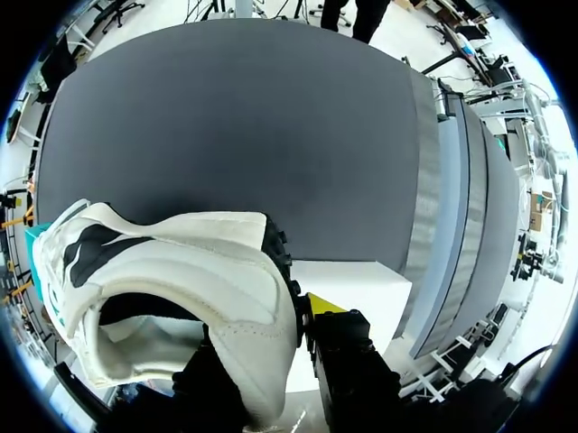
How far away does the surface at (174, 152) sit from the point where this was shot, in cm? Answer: It's about 34.5 cm away.
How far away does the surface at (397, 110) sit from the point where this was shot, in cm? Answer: It's about 40.7 cm away.
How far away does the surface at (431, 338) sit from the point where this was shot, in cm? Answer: It's about 59.8 cm away.
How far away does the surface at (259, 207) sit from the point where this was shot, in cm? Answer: It's about 39.1 cm away.
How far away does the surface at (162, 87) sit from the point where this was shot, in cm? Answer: It's about 31.1 cm away.
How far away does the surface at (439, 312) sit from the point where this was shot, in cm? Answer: It's about 57.7 cm away.
